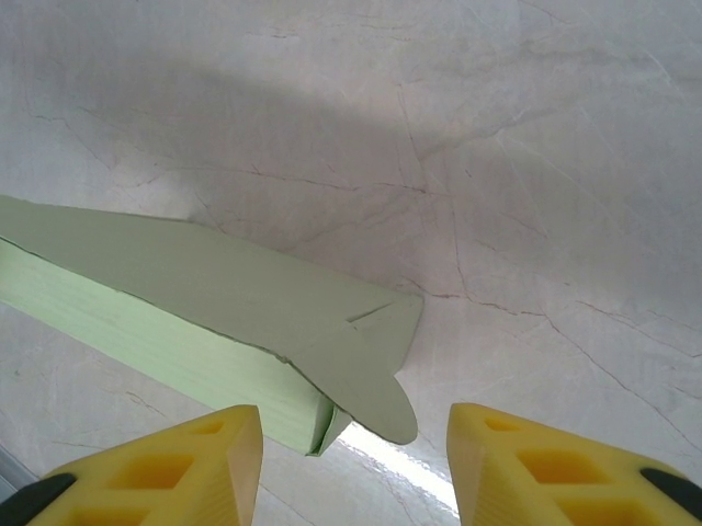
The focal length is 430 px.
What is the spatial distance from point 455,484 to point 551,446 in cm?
2.6

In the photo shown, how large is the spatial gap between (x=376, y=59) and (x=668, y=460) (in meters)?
0.232

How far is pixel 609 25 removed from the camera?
0.194 metres

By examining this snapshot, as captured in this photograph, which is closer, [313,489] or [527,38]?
[527,38]

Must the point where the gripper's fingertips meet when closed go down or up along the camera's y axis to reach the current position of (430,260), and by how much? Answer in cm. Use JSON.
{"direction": "up", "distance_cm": 3.7}

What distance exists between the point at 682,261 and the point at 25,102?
420mm

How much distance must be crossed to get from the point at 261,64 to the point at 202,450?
0.236 m

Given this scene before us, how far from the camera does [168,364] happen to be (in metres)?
0.136

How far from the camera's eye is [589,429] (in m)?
0.190

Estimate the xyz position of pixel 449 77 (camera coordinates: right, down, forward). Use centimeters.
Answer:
(5.2, -9.5, 21.6)

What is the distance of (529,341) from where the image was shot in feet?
0.656

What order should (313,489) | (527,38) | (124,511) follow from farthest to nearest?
(313,489) → (527,38) → (124,511)

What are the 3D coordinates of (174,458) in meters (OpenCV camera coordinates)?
(-0.028, 0.032, 0.071)

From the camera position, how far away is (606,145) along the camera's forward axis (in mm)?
192

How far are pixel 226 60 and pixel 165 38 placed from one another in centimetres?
5.2

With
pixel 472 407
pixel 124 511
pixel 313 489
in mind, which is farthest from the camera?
pixel 313 489

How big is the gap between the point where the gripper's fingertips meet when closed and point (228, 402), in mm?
54

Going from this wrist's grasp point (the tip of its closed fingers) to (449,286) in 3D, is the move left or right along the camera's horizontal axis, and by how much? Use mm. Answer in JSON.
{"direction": "right", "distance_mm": 49}

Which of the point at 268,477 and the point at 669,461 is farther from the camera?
the point at 268,477

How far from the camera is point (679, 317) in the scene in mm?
181

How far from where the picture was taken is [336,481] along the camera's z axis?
0.227m

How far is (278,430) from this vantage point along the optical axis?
5.01 inches

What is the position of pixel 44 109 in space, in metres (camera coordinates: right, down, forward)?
(-0.219, -0.113, 0.309)

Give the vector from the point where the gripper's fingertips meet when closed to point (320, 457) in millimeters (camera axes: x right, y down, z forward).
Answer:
(-15, 69, 138)

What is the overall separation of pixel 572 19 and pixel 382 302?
0.522 ft

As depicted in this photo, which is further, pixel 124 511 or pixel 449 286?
pixel 449 286

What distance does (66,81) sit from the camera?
0.995ft
